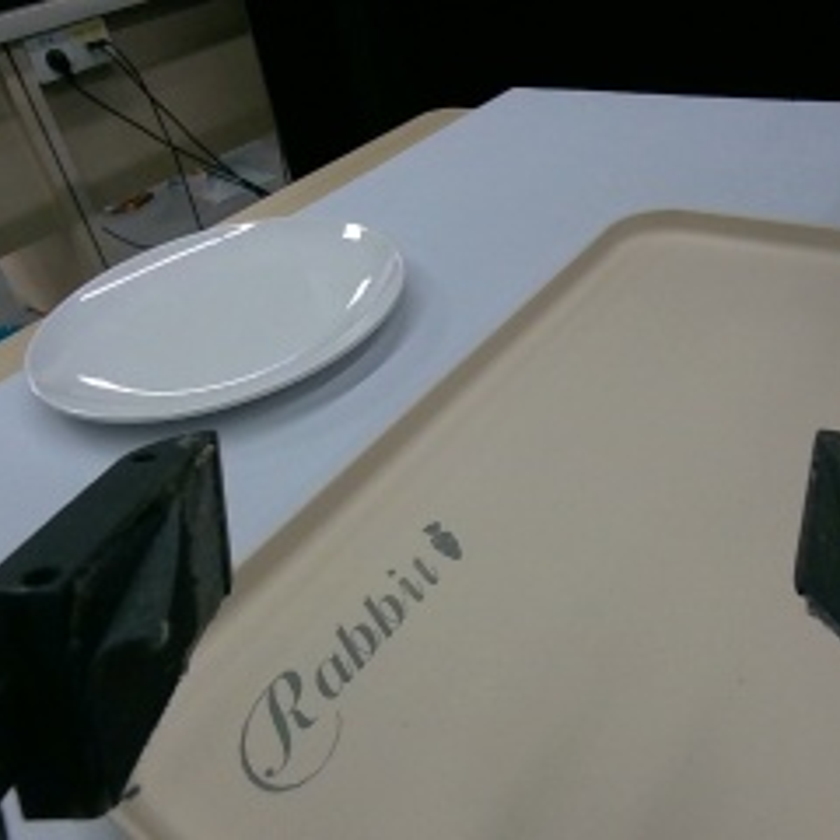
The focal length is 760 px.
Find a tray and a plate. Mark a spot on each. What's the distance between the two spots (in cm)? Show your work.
Tray: pixel (519, 656), depth ~ 22.3 cm
Plate: pixel (229, 309), depth ~ 42.2 cm
Gap in the image plane ~ 19.5 cm
Depth gap = 42.2 - 22.3 = 19.9 cm
Straight-line distance = sqrt(gap in the image plane**2 + depth gap**2) = sqrt(19.5**2 + 19.9**2) = 27.9 cm
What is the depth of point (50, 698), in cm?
6.4
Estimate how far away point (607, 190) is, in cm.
49.0
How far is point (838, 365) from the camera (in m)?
0.309
